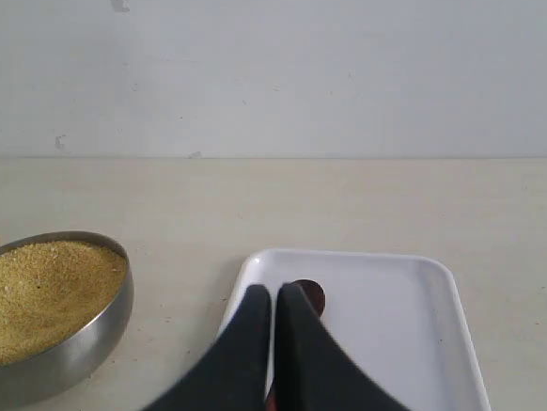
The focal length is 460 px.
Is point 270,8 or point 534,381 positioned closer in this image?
point 534,381

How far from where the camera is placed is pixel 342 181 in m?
0.62

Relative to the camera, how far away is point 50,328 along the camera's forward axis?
1.072 feet

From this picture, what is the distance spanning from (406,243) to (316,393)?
0.44 m

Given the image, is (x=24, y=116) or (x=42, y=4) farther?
(x=24, y=116)

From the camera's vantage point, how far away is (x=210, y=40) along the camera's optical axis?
613 millimetres

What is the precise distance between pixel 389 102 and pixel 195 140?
0.29 metres

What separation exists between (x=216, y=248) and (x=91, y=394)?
0.630ft

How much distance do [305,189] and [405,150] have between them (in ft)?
0.55

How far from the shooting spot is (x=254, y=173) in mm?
659

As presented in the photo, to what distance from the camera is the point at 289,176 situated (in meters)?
0.65

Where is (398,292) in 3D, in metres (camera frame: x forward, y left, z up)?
(0.427, -0.115, -0.079)

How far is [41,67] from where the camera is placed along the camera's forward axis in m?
0.66

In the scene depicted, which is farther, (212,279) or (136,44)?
(136,44)

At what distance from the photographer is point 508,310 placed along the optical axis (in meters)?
0.40

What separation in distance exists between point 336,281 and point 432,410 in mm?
146

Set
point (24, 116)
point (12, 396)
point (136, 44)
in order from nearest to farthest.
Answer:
point (12, 396) < point (136, 44) < point (24, 116)

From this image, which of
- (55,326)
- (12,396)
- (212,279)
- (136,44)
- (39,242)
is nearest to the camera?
(12,396)

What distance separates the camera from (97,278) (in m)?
0.37

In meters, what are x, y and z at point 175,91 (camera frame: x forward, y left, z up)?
(0.658, 0.140, 0.162)

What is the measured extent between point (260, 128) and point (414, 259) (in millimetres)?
317

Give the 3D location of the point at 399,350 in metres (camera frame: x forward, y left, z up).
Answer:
(0.370, -0.100, -0.114)

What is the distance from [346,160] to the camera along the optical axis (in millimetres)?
680
